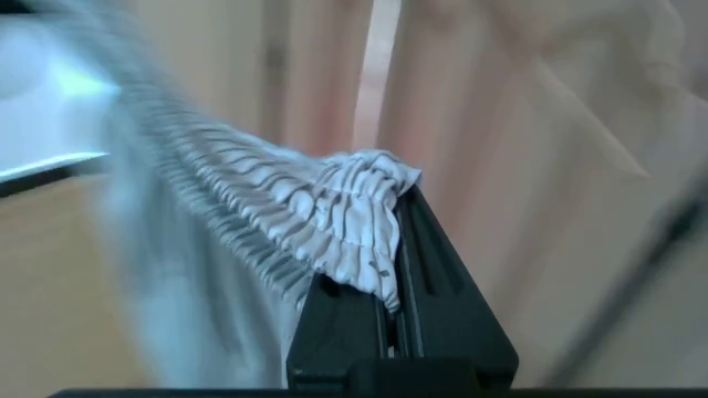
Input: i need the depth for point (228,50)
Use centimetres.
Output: 96.1 cm
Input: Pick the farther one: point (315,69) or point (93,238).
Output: point (93,238)
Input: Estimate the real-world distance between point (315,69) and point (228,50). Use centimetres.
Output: 25.7 cm
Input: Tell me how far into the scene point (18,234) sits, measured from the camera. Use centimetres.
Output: 139.5 cm
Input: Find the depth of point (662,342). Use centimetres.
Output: 68.5 cm
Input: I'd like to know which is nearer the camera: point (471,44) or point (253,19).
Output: point (471,44)
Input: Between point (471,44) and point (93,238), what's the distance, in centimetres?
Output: 154.1 cm
